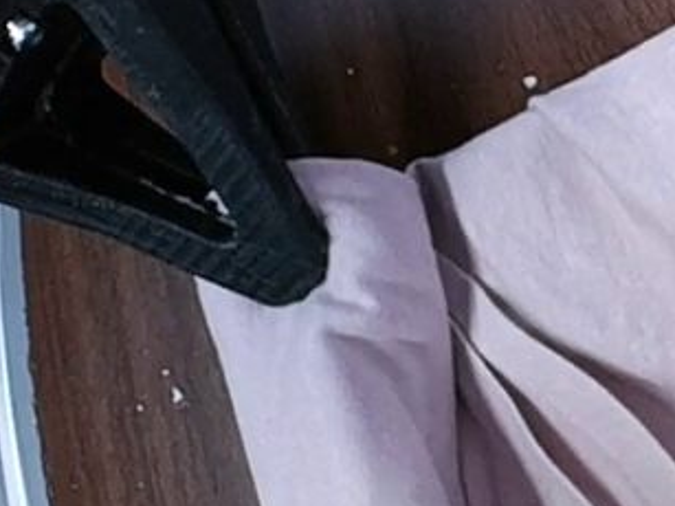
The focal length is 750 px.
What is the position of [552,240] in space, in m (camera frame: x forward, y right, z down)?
(0.129, 0.038, -0.002)

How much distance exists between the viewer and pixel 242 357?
13.6cm

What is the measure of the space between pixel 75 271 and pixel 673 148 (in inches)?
6.54

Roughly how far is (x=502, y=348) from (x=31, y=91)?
3.67 inches

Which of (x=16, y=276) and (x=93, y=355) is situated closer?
(x=93, y=355)

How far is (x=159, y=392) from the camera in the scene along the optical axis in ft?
0.61

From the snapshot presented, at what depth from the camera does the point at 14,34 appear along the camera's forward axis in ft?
0.34

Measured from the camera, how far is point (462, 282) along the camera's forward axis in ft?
0.44

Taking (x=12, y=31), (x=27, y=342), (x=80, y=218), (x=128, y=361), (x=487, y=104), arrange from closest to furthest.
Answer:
(x=12, y=31), (x=80, y=218), (x=487, y=104), (x=128, y=361), (x=27, y=342)

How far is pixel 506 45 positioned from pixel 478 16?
11 millimetres

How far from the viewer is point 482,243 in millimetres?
136

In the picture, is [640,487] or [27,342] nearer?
[640,487]

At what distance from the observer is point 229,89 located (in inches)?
4.46

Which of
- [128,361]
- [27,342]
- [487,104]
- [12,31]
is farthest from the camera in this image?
[27,342]

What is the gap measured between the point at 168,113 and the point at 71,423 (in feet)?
0.41

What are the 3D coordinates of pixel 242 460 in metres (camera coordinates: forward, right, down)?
(0.167, -0.022, 0.048)

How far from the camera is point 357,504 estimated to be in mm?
111

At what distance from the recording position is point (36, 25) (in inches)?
4.12

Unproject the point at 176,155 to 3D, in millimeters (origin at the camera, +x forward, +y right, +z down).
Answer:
(135, -30, -18)

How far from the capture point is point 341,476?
0.374 feet

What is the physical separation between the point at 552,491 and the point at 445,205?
57 mm
